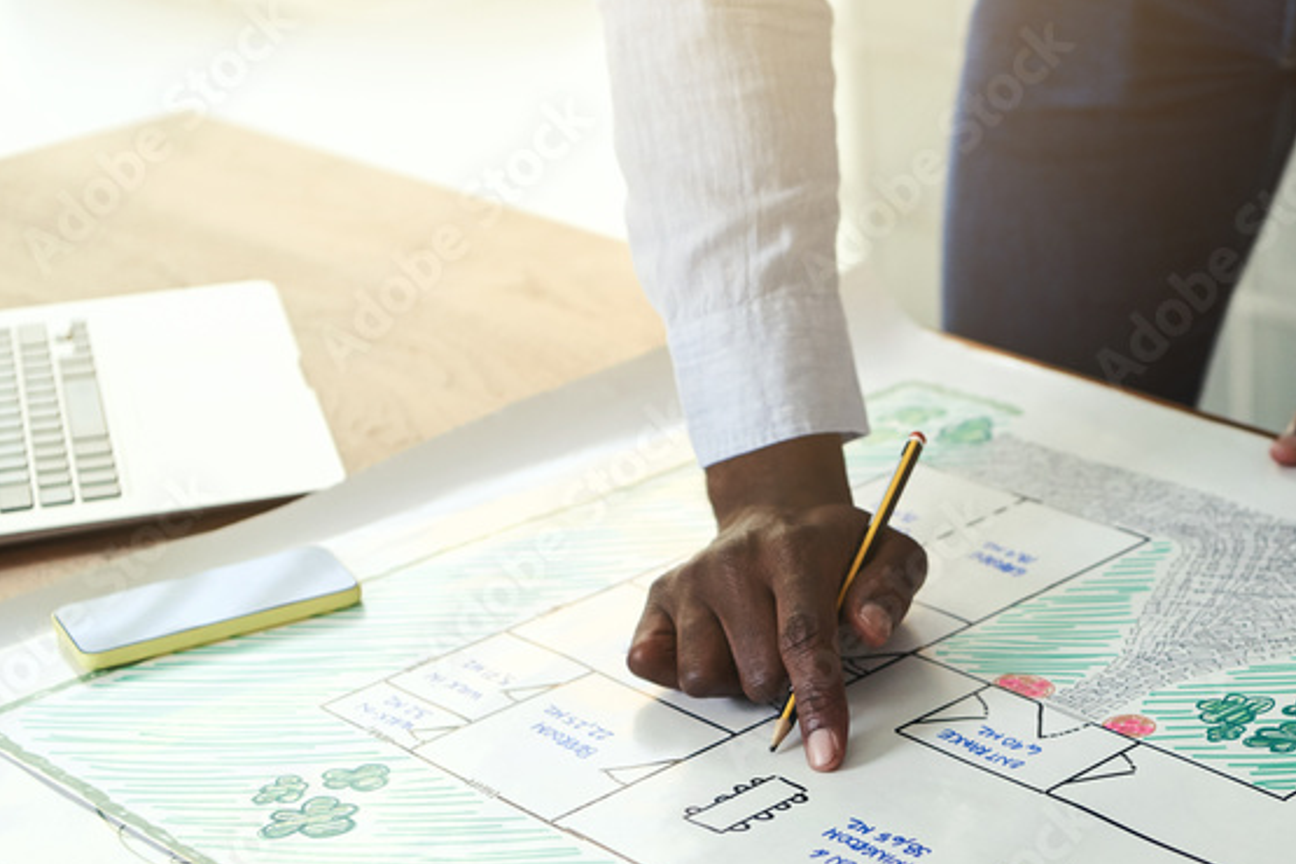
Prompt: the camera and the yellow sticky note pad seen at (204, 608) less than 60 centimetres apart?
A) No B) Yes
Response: A)

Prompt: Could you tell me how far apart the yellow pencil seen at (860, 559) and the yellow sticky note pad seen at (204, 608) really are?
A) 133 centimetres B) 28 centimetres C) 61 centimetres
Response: B)

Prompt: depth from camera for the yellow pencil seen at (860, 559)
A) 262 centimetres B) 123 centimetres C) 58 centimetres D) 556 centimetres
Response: B)

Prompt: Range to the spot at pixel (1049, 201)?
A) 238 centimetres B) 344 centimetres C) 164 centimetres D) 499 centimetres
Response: C)

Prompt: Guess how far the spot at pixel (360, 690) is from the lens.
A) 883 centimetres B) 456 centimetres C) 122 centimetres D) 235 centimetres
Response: C)

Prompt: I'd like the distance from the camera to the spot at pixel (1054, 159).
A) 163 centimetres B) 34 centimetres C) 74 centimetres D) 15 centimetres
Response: A)

